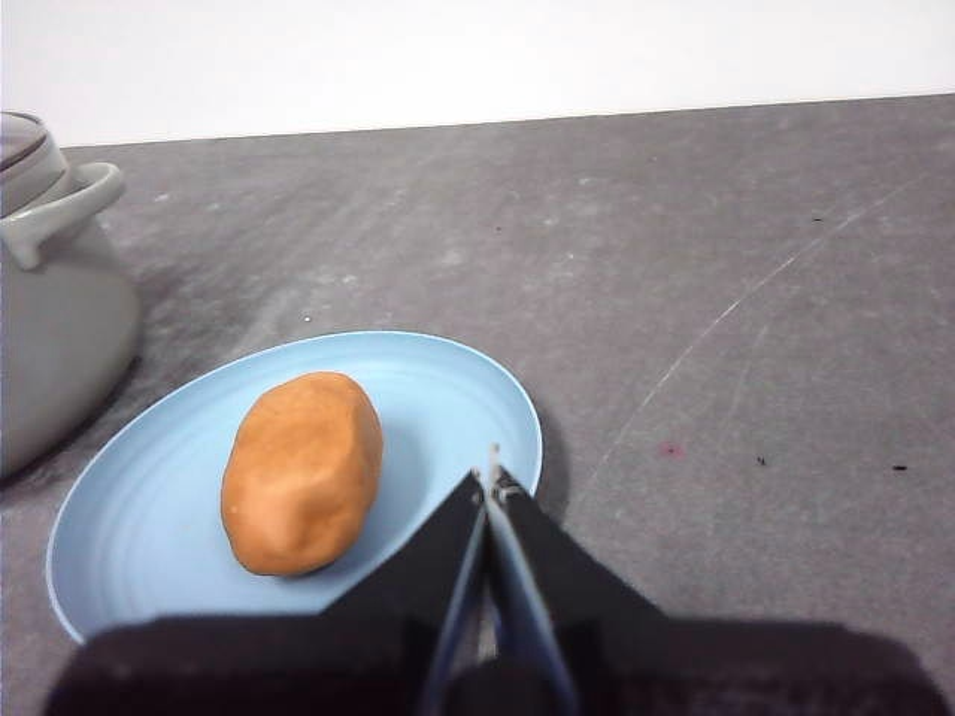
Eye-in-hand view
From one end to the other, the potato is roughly 81mm.
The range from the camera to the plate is 304mm.
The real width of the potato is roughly 56mm.
